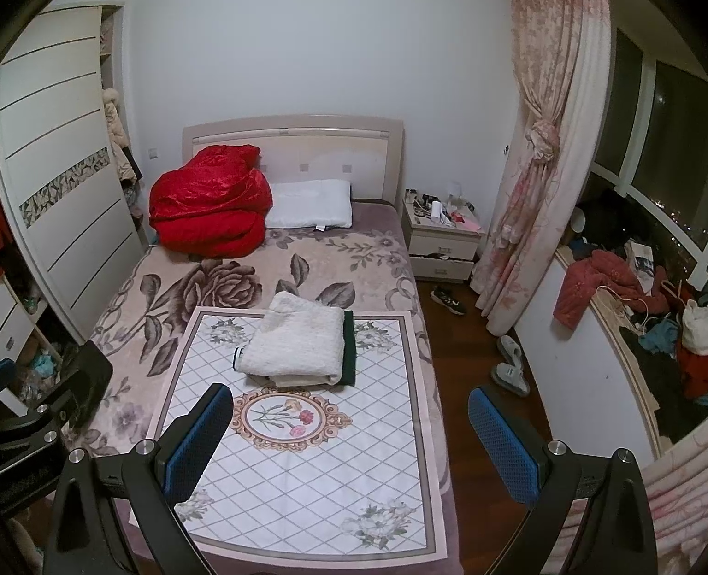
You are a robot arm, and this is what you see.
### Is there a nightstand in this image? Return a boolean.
True

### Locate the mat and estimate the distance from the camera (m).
[306, 457], 0.75 meters

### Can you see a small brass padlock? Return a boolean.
False

